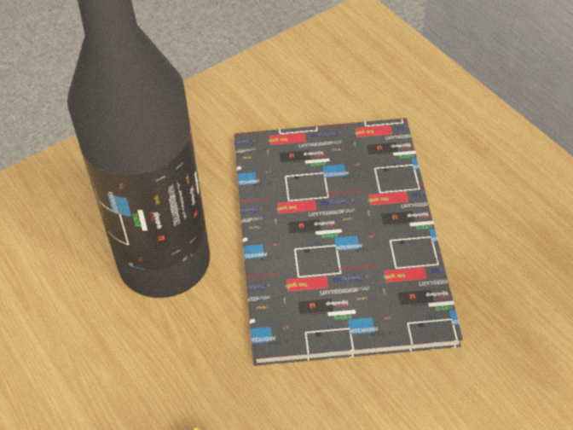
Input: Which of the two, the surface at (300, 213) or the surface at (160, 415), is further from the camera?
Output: The surface at (300, 213).
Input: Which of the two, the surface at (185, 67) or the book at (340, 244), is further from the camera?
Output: The surface at (185, 67).
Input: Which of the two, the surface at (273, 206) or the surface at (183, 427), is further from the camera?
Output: The surface at (273, 206).
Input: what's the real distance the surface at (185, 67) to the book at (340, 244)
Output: 138.2 cm.
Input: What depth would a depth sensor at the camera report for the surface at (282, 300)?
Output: 66.5 cm.
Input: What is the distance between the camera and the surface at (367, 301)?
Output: 66.3 cm.
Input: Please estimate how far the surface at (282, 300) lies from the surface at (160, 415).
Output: 12.5 cm.
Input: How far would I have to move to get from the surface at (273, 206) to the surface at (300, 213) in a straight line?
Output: 2.4 cm.
